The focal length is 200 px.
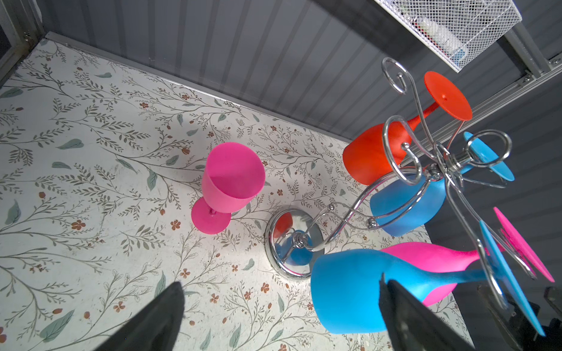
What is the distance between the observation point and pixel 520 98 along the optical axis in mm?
633

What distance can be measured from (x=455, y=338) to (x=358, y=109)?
69.8 centimetres

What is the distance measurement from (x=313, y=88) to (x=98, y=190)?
21.33 inches

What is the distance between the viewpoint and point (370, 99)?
0.646m

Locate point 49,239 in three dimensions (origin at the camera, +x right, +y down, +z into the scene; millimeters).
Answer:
(-315, 81, 278)

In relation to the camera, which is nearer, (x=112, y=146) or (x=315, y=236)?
(x=112, y=146)

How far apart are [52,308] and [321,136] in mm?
668

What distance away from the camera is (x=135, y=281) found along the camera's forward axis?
299 millimetres

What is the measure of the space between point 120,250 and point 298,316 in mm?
323

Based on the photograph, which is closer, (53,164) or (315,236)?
(53,164)

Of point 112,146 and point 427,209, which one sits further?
point 112,146

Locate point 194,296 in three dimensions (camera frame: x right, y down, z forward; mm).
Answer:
(-139, 182, 324)

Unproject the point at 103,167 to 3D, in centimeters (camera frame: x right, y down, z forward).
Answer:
(-30.1, -1.3, 34.5)

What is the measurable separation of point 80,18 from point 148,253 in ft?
1.544

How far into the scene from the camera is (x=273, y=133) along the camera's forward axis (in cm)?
58.3

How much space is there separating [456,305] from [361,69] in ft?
2.403

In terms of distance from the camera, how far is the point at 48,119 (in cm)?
34.0

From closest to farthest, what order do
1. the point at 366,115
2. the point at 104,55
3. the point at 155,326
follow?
the point at 155,326
the point at 104,55
the point at 366,115

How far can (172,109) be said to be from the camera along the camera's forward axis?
0.460 metres

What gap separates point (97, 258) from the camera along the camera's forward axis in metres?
0.291

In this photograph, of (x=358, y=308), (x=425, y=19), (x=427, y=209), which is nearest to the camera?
(x=358, y=308)

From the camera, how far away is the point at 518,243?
197 mm

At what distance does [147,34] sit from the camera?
44.9cm
